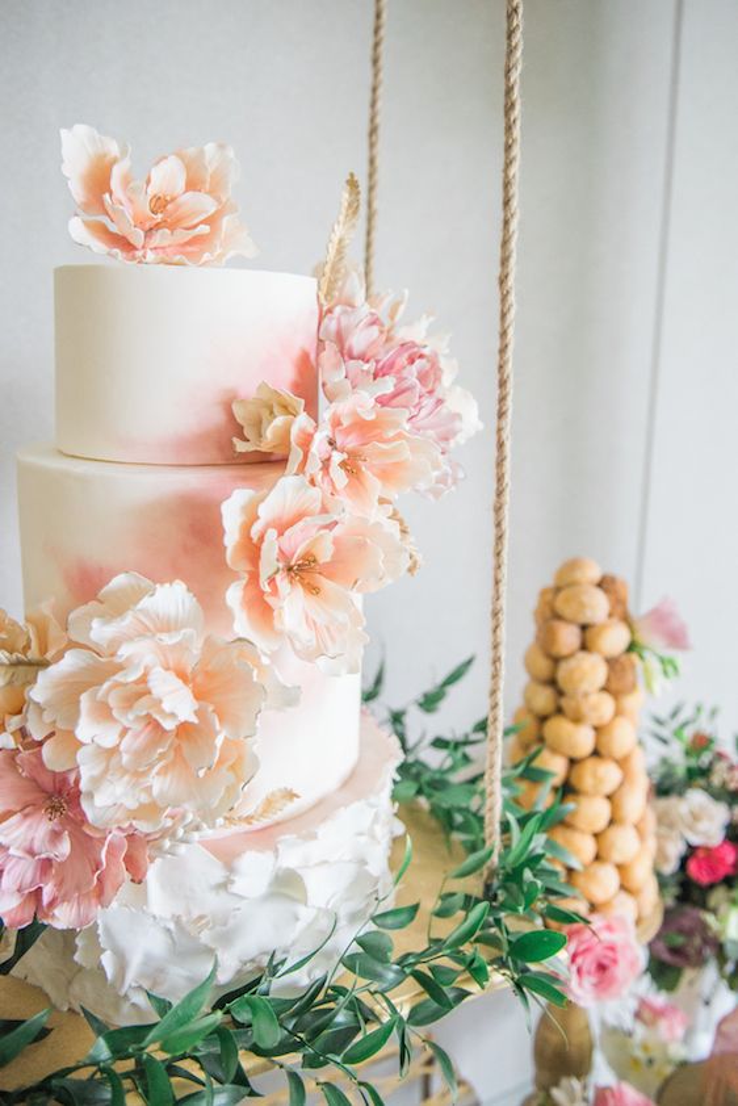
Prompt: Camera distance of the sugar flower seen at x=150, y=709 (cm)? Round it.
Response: 67 cm.

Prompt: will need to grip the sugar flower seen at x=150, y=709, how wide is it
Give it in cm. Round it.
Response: 13 cm.

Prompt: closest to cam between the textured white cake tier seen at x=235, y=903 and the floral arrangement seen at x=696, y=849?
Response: The textured white cake tier.

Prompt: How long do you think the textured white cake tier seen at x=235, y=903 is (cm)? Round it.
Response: 24 cm.

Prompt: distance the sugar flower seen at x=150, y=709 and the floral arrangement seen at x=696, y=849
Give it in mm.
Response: 769 mm.

